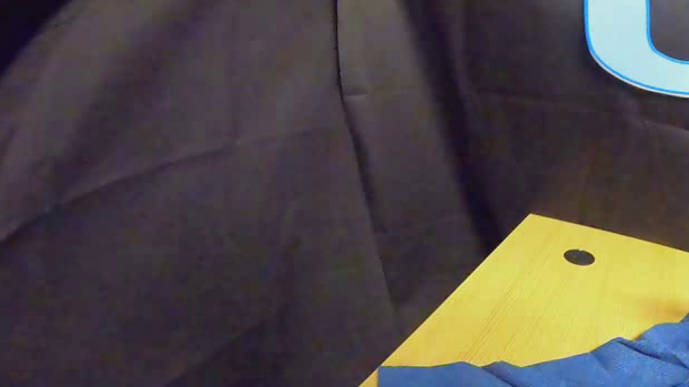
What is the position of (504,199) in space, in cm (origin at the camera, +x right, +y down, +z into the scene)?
(35.0, 0.5, 73.2)

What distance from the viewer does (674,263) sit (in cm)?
41.5

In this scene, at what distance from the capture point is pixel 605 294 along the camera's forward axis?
1.288 feet

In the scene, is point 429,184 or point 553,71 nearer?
point 553,71

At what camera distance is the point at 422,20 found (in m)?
0.675

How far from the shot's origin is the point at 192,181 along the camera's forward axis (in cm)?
62.8

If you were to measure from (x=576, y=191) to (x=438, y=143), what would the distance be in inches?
12.72

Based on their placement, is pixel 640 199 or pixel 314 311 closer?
pixel 640 199

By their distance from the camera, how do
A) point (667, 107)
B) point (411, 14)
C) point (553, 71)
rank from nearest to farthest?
point (667, 107), point (553, 71), point (411, 14)

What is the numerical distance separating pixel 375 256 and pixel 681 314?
653 mm

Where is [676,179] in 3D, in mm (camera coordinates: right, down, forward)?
(564, -75, 428)

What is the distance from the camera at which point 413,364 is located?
13.82 inches

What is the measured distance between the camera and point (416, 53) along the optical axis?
70.9cm

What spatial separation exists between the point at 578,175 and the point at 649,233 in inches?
7.86

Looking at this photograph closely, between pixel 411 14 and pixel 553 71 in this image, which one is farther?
pixel 411 14

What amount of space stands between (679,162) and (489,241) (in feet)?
1.637

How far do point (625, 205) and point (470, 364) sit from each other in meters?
0.491

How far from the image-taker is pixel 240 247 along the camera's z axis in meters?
0.676

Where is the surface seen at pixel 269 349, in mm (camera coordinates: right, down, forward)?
(-188, 365, 702)

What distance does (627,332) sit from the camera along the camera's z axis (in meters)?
0.309

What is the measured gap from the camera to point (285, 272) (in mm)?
723

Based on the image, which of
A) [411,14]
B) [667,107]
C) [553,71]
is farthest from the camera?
[411,14]

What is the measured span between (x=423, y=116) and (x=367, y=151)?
0.148 metres
